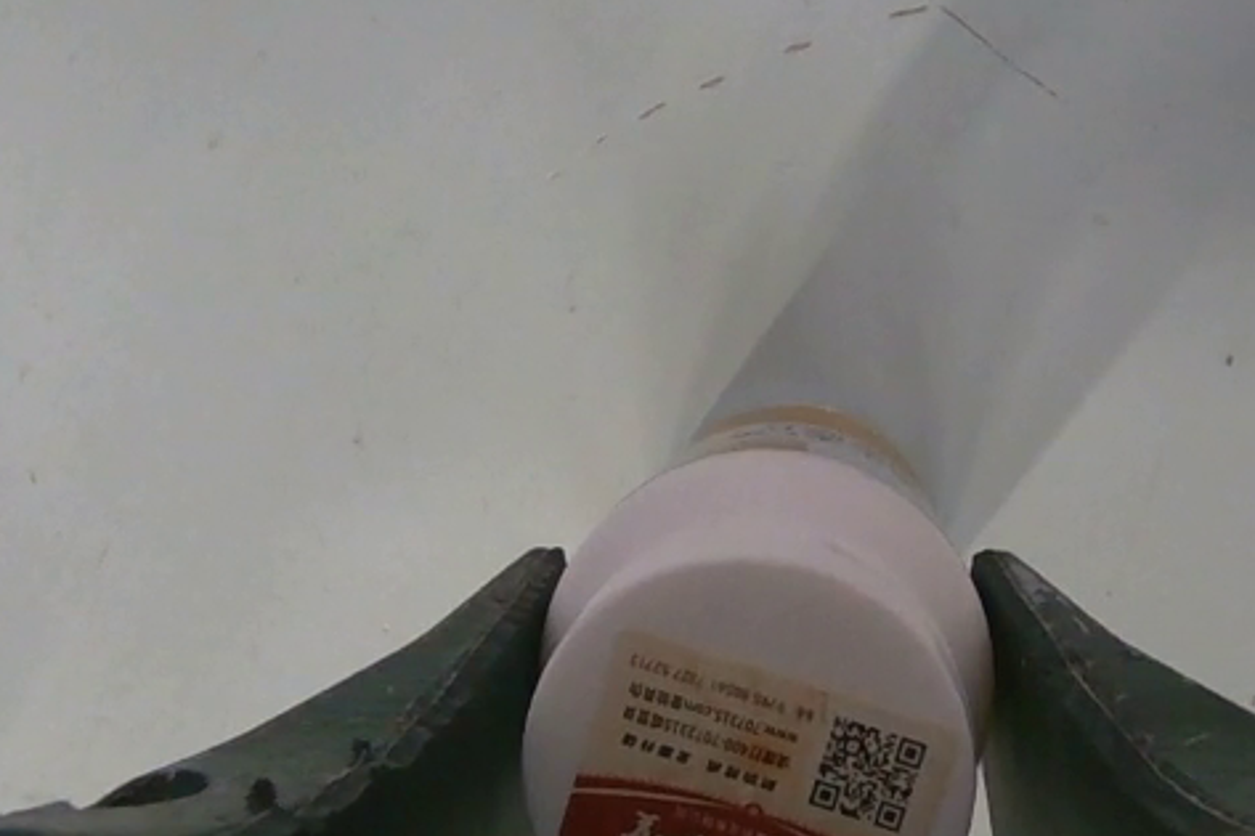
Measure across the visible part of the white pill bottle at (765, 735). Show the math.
True span: about 3.8 cm
Edge pixels: (540, 696), (974, 773)
Span in the image = sqrt((974 - 540)^2 + (773 - 696)^2) = 441 px
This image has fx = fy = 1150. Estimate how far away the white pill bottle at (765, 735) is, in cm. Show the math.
Depth = focal length * true span / span in the image = 1150 * 3.8 / 441 = 9.9 cm
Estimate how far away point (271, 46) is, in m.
0.199
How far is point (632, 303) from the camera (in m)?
0.199
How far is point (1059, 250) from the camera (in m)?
0.192
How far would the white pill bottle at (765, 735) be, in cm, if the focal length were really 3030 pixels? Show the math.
Depth = focal length * true span / span in the image = 3030 * 3.8 / 441 = 26.1 cm
